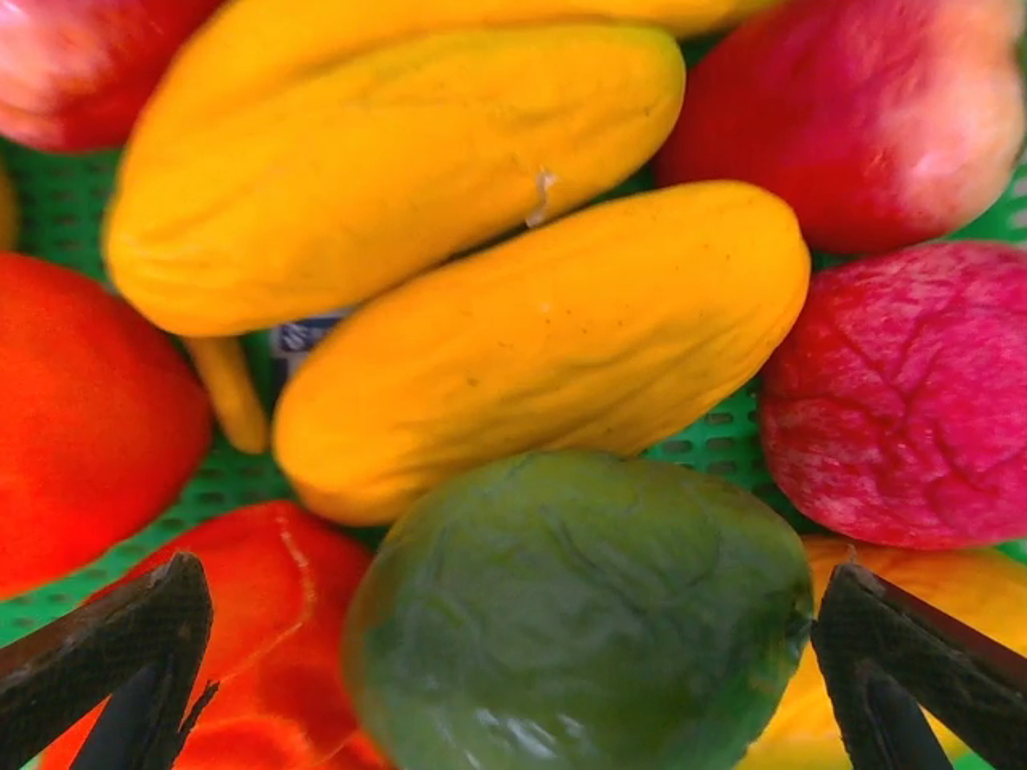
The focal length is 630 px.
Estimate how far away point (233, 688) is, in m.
0.11
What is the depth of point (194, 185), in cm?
11.4
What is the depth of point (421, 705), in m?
0.09
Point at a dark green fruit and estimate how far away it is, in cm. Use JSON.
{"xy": [572, 610], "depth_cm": 8.6}
